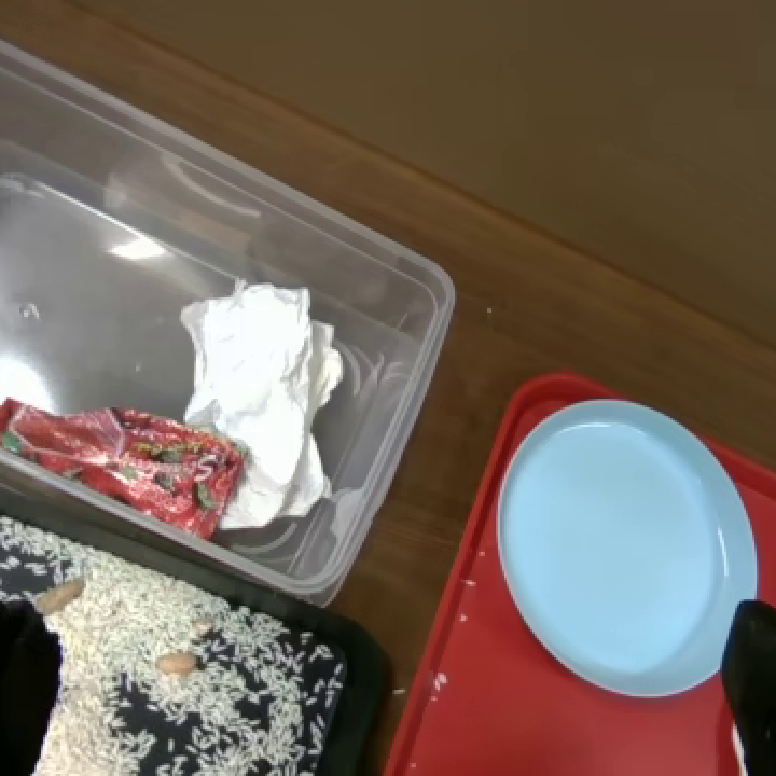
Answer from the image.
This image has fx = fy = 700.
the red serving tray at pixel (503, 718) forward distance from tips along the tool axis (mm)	208
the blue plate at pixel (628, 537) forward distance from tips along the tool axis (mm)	302
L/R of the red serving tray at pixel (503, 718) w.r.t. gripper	right
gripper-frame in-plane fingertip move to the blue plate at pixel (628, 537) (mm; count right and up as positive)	(157, -219)
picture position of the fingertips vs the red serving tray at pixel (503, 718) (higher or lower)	higher
